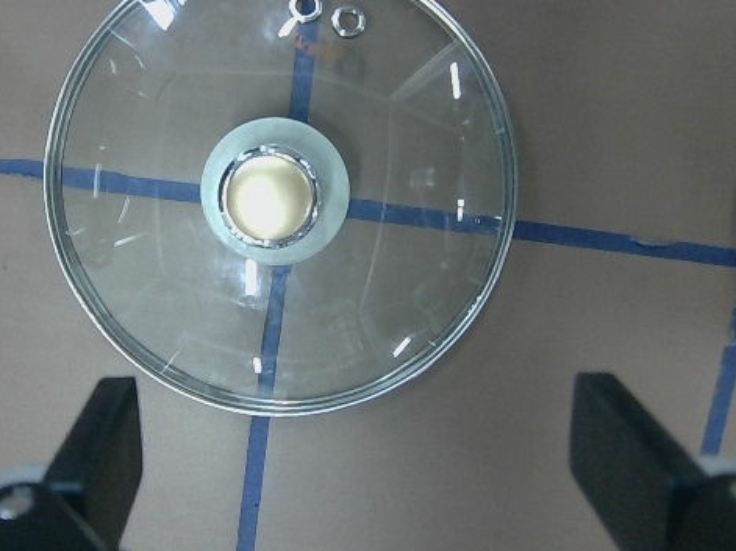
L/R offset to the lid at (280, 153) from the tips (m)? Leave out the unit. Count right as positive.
-0.024
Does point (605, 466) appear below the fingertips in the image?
yes
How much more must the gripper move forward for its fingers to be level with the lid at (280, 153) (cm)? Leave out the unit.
16.4
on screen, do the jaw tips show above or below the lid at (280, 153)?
below
